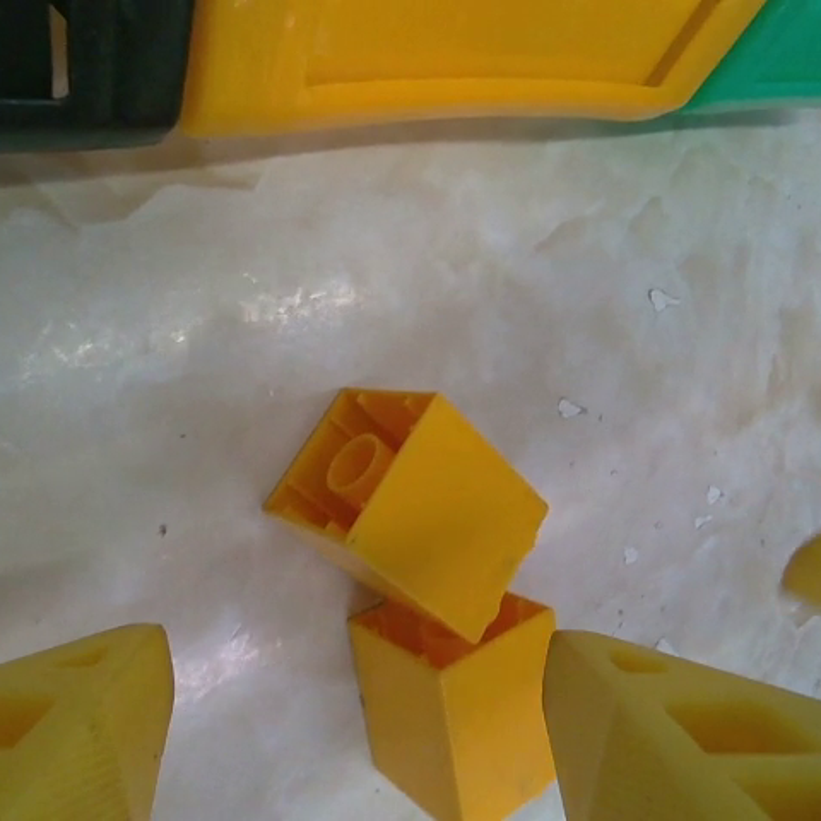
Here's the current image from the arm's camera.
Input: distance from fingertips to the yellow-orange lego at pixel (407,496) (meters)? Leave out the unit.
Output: 0.032
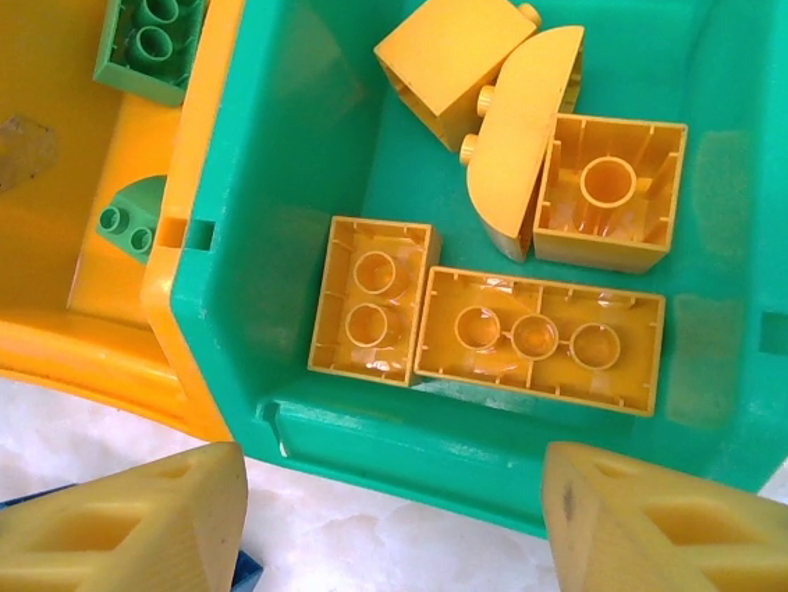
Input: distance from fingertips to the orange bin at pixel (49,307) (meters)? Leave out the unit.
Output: 0.187
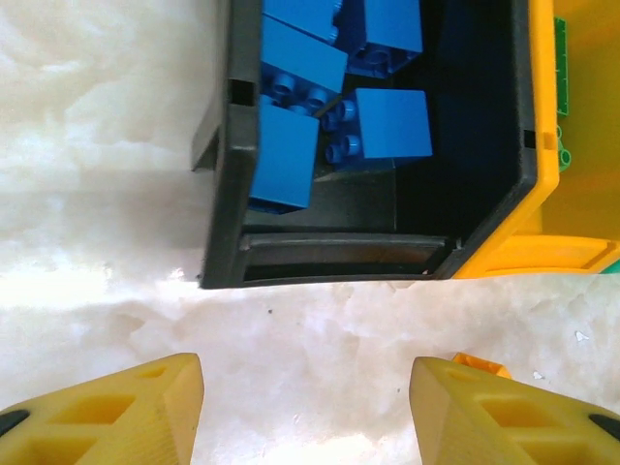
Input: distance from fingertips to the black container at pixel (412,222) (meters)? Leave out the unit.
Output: 0.126
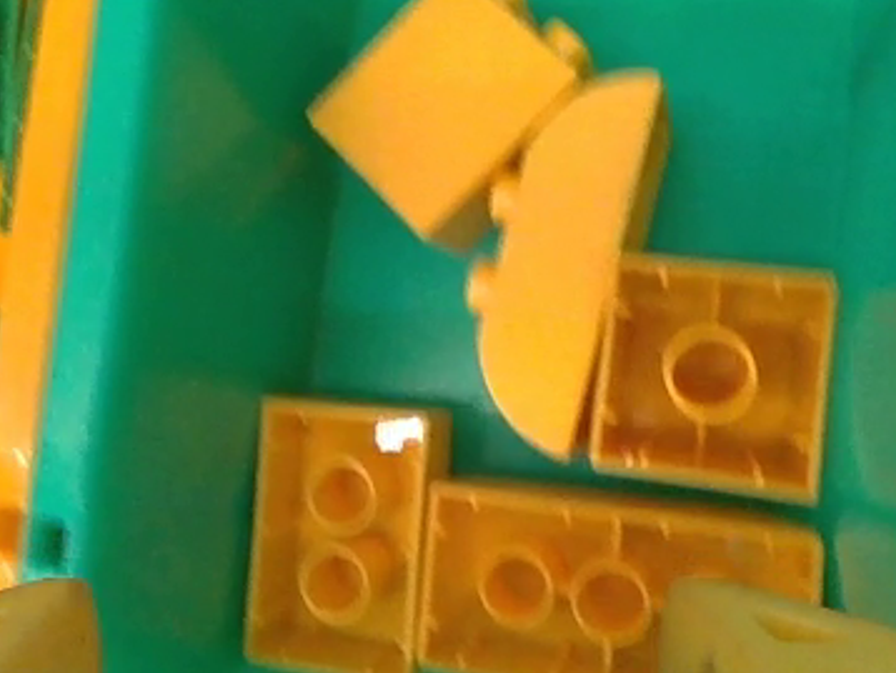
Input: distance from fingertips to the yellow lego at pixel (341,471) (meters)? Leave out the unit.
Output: 0.088
